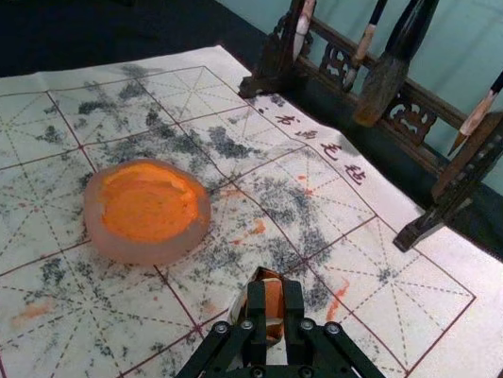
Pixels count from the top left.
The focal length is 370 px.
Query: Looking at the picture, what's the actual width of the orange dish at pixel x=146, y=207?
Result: 92 mm.
